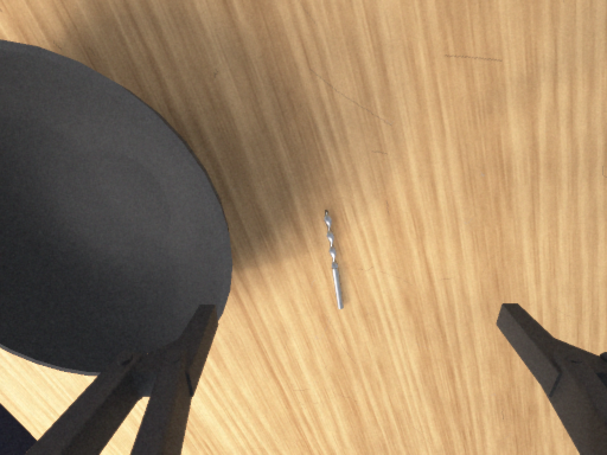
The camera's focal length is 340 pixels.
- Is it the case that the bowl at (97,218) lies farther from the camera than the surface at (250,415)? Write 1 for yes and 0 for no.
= 0
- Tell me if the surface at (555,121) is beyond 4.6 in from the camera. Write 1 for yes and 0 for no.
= 1
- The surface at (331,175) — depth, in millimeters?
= 178
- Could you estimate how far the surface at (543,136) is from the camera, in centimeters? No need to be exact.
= 16
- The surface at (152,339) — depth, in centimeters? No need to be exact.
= 19
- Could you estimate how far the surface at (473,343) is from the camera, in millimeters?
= 218
